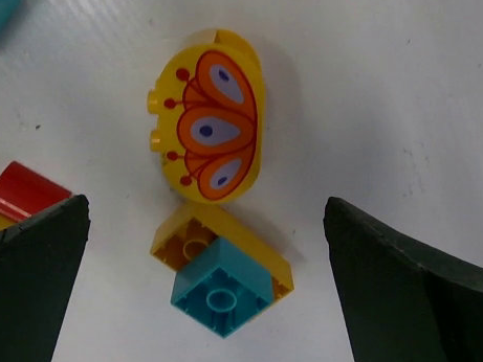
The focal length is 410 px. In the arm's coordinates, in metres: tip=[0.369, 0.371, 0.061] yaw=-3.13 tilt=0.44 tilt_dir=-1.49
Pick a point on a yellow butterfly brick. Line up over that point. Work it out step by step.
Yellow butterfly brick: pixel (212, 120)
Going straight down, the gripper lands at: (207, 188)
Gap right in the picture ≈ 0.001 m
Gap up in the picture ≈ 0.028 m
Picture right, in the arm's axes = (cos(yaw), sin(yaw)) = (cos(-3.13), sin(-3.13)) = (-1.000, -0.012)
Picture up, in the arm's axes = (-sin(yaw), cos(yaw)) = (0.012, -1.000)
Move = gap right × picture right + gap up × picture up = 0.001 × (-1.000, -0.012) + 0.028 × (0.012, -1.000) = (-0.001, -0.028) m
Target = tip + move = (0.369, 0.371) + (-0.001, -0.028) = (0.368, 0.343) m
Length of the move = √((-0.001)² + (-0.028)²) = 0.028 m
Already lined up (within 0.02 m)? 0.028 ≥ 0.02, so no
